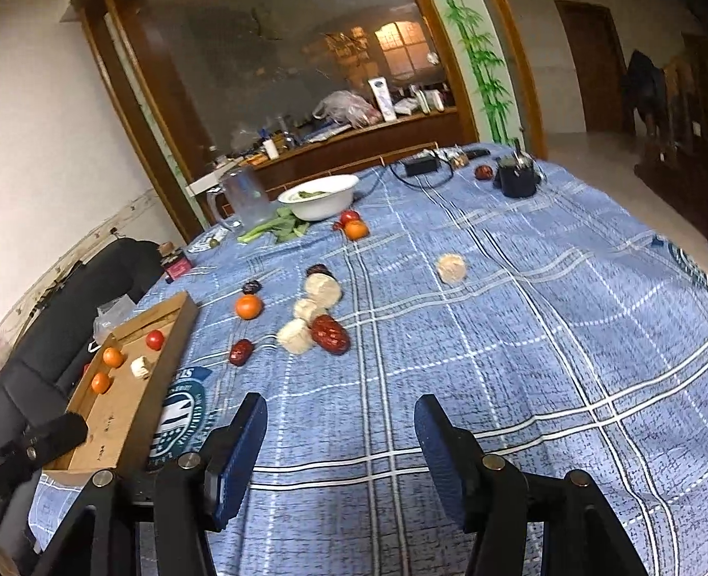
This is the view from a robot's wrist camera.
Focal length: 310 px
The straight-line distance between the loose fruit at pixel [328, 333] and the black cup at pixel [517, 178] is 0.353 meters.
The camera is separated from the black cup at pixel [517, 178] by 0.393 meters.
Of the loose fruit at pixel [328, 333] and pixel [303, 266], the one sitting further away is pixel [303, 266].
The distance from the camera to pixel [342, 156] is 1.056 meters.
